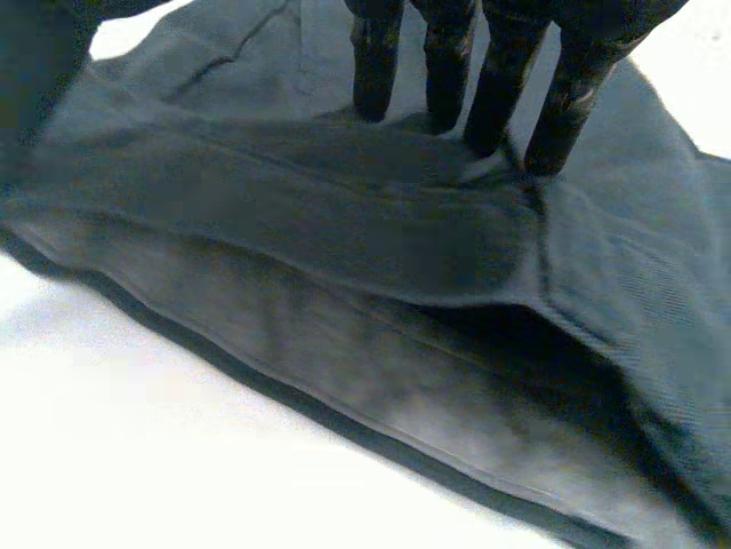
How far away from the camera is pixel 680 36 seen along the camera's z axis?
555 mm

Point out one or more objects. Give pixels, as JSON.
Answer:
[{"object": "shorts", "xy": [343, 228]}]
